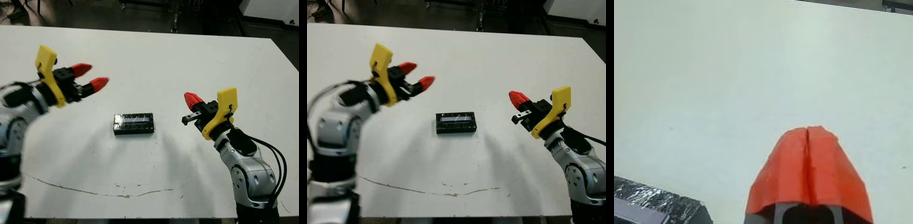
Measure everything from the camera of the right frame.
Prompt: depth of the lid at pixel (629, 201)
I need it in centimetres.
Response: 21 cm

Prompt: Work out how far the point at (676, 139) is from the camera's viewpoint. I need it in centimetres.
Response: 30 cm

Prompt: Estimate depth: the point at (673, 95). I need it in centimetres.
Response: 37 cm

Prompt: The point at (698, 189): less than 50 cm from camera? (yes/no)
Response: yes

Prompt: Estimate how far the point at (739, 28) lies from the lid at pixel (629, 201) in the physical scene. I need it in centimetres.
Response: 39 cm

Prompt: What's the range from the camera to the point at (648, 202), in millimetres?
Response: 205 mm

